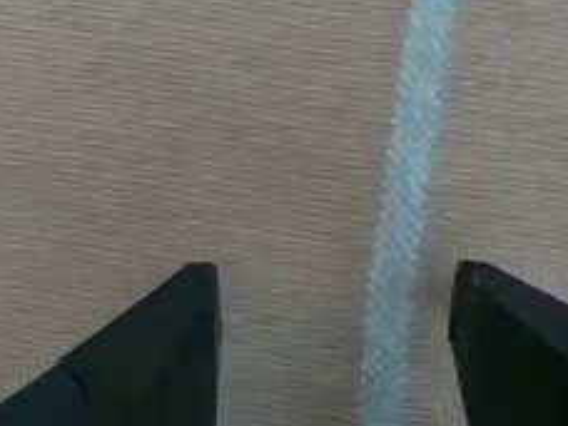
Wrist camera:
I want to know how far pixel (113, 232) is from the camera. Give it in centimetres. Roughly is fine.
12 centimetres
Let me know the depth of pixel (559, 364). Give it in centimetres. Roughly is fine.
8 centimetres
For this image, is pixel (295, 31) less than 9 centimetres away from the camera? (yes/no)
no
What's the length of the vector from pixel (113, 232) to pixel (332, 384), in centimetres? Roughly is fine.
4 centimetres
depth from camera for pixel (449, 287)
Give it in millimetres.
120 millimetres
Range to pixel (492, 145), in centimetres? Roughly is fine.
12 centimetres
